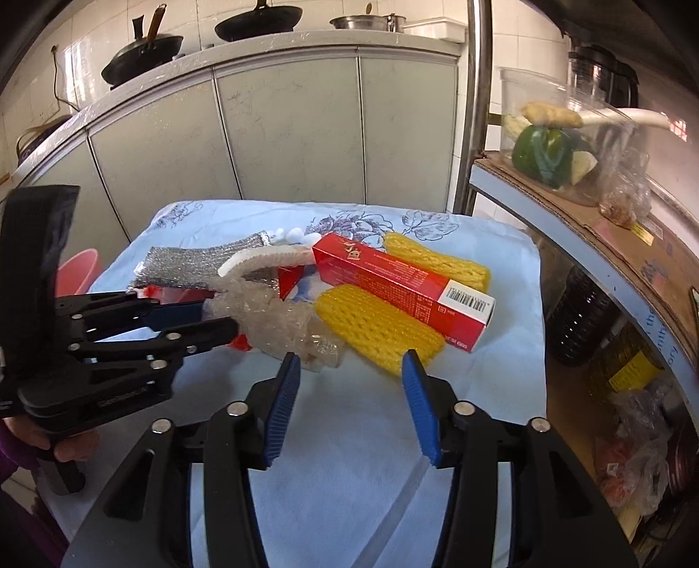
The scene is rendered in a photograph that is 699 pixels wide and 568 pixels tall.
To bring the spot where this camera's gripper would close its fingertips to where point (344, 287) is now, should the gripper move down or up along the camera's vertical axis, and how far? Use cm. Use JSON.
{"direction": "up", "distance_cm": 3.7}

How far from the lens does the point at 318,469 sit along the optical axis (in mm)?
126

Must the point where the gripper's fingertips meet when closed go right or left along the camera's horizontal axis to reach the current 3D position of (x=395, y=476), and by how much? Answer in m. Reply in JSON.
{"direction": "right", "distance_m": 0.023}

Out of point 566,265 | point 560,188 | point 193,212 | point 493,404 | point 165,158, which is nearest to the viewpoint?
point 493,404

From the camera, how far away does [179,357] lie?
0.112 meters

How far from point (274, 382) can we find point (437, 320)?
115mm

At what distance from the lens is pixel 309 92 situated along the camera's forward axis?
58.0 cm

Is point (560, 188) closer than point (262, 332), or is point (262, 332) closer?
point (262, 332)

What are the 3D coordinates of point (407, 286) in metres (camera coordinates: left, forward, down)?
(-0.036, 0.168, -0.001)

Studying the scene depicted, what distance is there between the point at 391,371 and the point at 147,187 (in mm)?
783

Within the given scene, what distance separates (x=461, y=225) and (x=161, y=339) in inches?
10.09

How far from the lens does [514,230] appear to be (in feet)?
0.788

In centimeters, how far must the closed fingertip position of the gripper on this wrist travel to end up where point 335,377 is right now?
4.6

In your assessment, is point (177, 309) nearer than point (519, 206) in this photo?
Yes

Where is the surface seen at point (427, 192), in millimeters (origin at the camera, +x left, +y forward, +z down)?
(-299, 968, -374)

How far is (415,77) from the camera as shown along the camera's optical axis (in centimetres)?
63.2

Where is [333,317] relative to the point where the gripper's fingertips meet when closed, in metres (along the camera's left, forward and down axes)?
(0.012, 0.044, -0.018)

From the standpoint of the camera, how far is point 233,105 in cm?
52.4

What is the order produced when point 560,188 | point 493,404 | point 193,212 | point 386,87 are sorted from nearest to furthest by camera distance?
point 493,404 < point 560,188 < point 193,212 < point 386,87

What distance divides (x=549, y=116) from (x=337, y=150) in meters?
0.624

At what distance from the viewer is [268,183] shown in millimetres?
716

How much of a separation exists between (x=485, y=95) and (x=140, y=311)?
47.6 centimetres

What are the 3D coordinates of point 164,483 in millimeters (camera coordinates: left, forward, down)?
(46, 41, 48)

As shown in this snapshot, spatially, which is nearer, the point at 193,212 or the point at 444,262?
the point at 444,262

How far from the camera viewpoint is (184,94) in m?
0.444

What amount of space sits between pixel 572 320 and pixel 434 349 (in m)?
0.538

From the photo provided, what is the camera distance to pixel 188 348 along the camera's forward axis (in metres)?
0.121
